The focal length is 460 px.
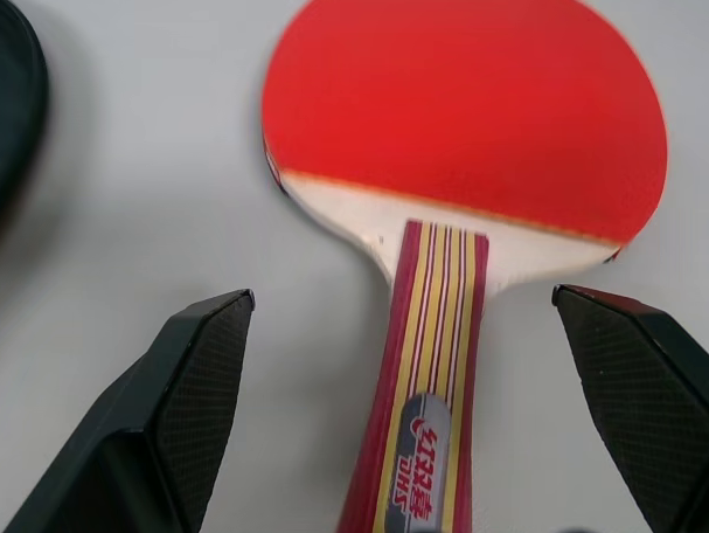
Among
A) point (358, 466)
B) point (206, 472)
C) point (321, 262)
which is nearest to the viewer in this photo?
point (206, 472)

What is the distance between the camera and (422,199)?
15.4 cm

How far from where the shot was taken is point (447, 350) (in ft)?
0.404

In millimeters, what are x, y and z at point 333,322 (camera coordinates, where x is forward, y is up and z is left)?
(144, -17, 7)

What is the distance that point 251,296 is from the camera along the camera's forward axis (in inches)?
4.12

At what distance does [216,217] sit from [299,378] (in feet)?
0.208

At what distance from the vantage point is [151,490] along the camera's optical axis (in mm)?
62

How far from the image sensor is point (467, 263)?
0.139 metres

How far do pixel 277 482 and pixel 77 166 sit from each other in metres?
0.129

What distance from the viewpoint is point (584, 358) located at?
0.094 meters

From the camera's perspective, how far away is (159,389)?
6.4cm

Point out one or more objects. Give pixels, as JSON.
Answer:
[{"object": "table tennis paddle", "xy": [464, 136]}]

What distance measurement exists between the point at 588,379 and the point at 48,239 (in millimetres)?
162

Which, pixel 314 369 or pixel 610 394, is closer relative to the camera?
pixel 610 394

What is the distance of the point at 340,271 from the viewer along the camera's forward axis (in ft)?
0.504

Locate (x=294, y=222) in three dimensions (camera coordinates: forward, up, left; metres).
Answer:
(0.161, 0.015, 0.021)

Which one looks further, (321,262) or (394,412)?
(321,262)
